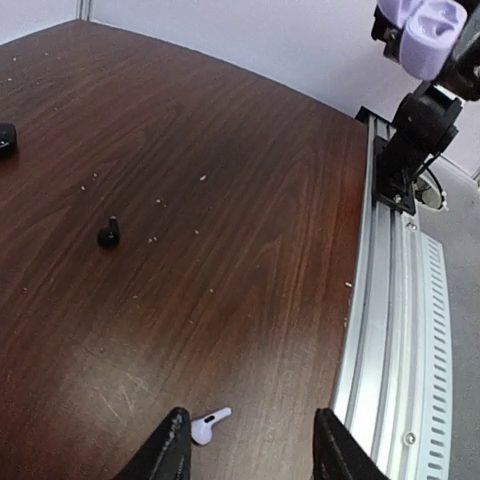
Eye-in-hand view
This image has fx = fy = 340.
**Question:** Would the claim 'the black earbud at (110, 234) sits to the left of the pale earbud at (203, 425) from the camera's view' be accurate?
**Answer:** yes

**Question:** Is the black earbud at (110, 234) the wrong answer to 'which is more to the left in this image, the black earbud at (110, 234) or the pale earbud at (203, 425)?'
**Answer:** no

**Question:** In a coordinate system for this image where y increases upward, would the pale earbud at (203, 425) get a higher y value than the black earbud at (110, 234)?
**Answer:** no

